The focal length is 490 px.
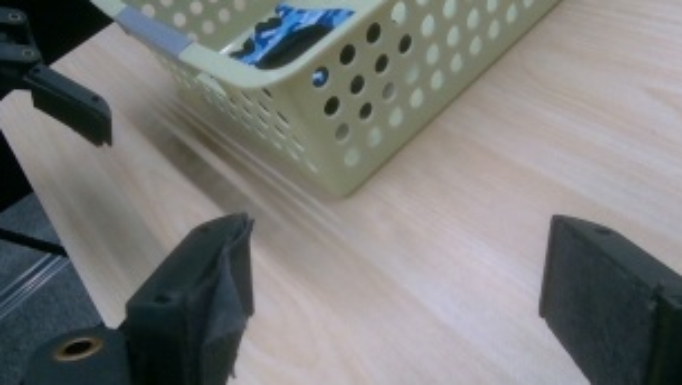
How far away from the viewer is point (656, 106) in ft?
0.72

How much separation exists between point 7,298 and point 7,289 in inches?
1.32

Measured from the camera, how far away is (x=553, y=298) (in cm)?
9.7

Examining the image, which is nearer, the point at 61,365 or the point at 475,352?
the point at 61,365

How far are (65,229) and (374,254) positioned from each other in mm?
202

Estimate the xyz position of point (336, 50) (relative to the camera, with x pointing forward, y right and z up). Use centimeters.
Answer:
(18.8, -0.2, 5.4)

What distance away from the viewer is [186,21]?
348 mm

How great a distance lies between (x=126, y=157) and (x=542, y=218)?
262 mm

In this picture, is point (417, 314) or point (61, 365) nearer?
point (61, 365)

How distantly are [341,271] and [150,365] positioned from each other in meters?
0.15

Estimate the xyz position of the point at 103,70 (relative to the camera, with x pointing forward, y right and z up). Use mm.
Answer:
(419, -200, 103)

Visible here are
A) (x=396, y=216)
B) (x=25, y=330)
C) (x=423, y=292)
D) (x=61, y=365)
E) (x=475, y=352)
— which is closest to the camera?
(x=61, y=365)

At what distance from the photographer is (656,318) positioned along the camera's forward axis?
6.7 cm

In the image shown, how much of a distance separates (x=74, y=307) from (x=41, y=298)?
129 millimetres

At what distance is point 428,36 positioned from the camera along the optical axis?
0.723 ft

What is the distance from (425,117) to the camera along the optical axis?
0.821 feet

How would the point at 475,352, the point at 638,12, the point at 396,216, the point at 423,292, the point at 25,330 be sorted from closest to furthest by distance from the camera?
the point at 475,352, the point at 423,292, the point at 396,216, the point at 638,12, the point at 25,330

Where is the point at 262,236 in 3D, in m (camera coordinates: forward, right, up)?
(0.246, -0.039, -0.022)

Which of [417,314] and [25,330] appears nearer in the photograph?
[417,314]

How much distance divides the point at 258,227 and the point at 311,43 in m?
0.12

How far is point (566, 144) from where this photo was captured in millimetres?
222

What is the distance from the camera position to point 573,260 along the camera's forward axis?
89mm

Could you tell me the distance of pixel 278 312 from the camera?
0.21 m
